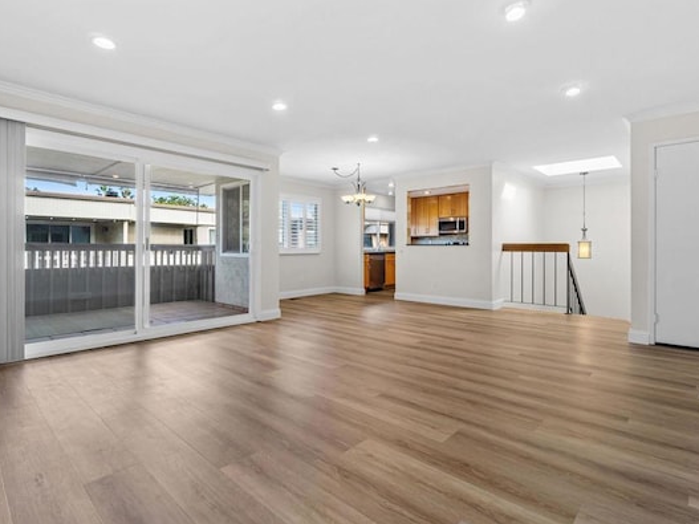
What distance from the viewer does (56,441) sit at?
6.44ft

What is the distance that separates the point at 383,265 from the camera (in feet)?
31.6

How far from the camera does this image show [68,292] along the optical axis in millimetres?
4067

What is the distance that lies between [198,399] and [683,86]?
5.03m

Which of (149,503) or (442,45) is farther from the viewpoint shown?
(442,45)

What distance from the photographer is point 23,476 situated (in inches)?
64.7

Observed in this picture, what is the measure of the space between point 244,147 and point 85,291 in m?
2.70

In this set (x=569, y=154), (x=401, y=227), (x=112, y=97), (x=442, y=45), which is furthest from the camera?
(x=401, y=227)

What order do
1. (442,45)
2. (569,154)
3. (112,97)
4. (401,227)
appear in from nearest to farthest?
(442,45)
(112,97)
(569,154)
(401,227)

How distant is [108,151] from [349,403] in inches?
143

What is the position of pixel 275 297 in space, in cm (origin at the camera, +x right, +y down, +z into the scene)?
(-115, 54, 572)

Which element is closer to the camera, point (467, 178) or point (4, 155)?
point (4, 155)

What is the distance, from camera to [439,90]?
3642 mm

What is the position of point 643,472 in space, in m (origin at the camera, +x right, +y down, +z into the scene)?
(1.35, 0.97, 1.86)

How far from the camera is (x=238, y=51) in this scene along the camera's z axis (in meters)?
2.83

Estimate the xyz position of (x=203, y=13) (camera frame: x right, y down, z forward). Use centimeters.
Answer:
(-94, -160, 236)

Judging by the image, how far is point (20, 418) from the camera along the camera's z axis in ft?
7.27

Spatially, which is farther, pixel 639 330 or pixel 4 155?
pixel 639 330

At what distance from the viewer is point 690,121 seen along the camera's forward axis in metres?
4.22

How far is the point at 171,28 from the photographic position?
8.21ft

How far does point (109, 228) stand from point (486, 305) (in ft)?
19.4

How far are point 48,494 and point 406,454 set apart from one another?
1610 mm

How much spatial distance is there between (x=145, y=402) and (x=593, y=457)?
2.65 metres
